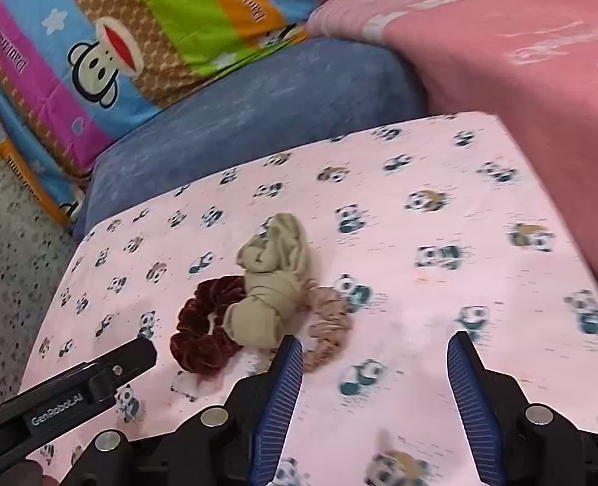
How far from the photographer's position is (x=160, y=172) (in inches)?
24.33

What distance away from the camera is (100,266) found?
1.586 feet

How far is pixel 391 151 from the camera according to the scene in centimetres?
38.6

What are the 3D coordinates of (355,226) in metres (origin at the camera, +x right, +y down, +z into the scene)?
(0.049, -0.014, 0.326)

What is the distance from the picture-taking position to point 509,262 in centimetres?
23.8

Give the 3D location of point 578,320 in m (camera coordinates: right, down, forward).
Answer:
(0.175, 0.050, 0.186)

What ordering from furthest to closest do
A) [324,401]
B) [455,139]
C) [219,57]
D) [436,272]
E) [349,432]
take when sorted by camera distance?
[219,57] > [455,139] > [436,272] > [324,401] > [349,432]

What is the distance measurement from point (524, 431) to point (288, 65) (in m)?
0.864

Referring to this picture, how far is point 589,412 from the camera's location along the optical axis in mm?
147

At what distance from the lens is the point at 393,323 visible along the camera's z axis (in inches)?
9.74

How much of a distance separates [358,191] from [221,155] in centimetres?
34.0

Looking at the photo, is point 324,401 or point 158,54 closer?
point 324,401

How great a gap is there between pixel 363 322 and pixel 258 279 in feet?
0.261

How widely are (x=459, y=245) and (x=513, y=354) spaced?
10.0 centimetres

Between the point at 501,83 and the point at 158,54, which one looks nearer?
the point at 501,83

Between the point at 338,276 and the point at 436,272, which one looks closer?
the point at 436,272

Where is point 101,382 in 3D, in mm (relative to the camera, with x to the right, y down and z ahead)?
(-91, 60, 143)

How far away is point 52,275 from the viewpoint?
0.753 metres

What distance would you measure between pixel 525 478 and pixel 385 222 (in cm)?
27.1

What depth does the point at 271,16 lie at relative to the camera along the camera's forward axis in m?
0.851

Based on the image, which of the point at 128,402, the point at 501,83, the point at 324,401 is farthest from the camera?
the point at 501,83

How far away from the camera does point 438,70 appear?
0.528 metres

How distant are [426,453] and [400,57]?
67.7cm
